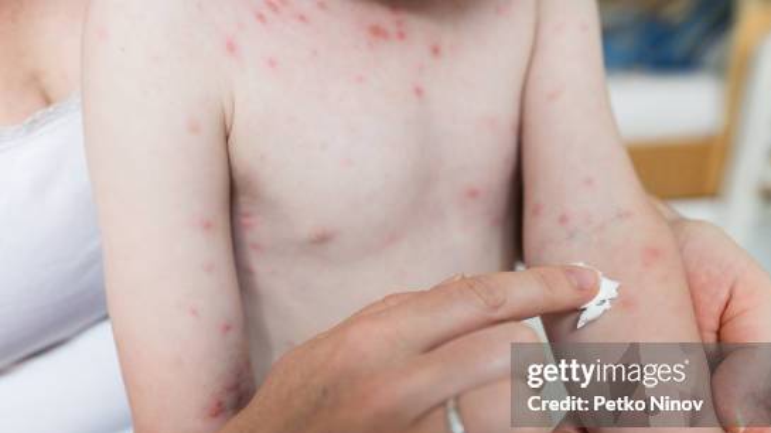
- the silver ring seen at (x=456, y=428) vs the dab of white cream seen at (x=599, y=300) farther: The dab of white cream
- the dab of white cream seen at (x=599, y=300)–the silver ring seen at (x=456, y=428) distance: 13.7 cm
